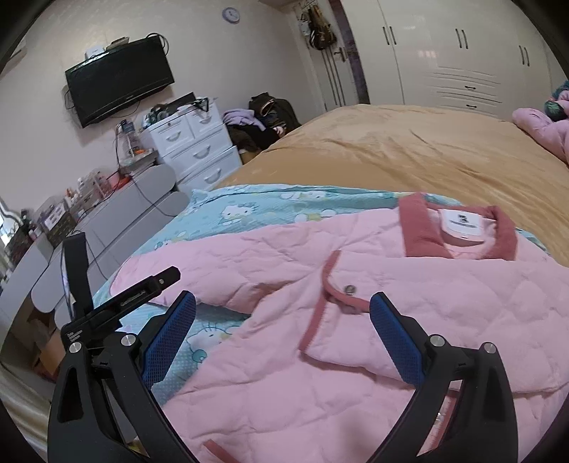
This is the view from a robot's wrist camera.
Pixel (266, 402) vs pixel (214, 89), which is nearer the lens?
The closer one is pixel (266, 402).

How big is the depth gap between pixel (289, 371) and pixel (132, 300)?
5.4 cm farther.

Check whether the distance from the camera to pixel (266, 268) is below 20 cm.
No.

Which one is more distant from the lens: pixel (133, 332) or pixel (200, 212)?
Pixel (200, 212) is further away.

Next, the distance between pixel (214, 89) and pixel (289, 371).
About 213.3 cm.

